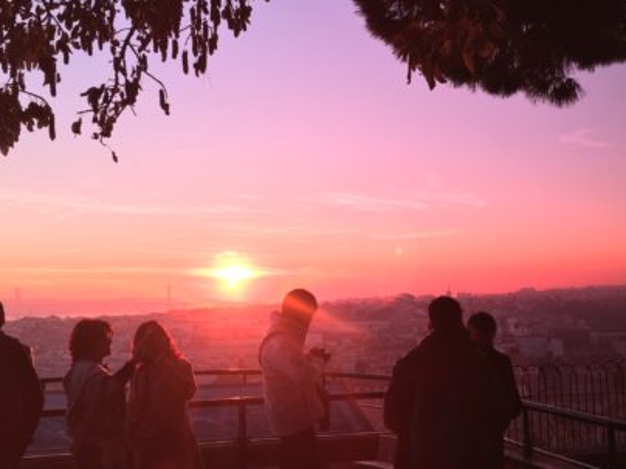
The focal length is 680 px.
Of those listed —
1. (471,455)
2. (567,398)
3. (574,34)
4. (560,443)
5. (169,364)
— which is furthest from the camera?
(567,398)

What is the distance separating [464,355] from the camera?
3695mm

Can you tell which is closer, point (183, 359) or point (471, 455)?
point (471, 455)

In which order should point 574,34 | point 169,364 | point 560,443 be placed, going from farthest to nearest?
point 560,443 > point 574,34 > point 169,364

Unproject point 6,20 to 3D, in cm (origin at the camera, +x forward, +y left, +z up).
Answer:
(393, 173, 121)

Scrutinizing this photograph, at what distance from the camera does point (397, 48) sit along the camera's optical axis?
6.07 m

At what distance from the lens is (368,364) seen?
10000 millimetres

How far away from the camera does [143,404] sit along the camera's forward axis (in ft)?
15.4

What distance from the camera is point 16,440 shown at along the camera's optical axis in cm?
424

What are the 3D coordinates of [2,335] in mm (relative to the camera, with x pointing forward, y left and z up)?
(4368, 1999, -652)

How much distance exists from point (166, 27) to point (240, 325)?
1150 centimetres

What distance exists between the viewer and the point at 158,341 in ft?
15.5

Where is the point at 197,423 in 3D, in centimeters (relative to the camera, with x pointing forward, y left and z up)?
(987, 170, -279)

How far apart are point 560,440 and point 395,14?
4.76 meters

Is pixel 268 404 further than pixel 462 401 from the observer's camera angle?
Yes

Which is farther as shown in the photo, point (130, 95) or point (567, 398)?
point (567, 398)

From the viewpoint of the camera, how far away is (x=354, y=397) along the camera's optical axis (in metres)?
5.97

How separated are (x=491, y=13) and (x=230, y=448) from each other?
6096 millimetres

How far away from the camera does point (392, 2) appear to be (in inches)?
244

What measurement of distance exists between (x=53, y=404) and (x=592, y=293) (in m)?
20.5

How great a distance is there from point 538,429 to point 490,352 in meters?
2.56

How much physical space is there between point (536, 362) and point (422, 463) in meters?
5.88

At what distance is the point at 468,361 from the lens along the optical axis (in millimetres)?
3689
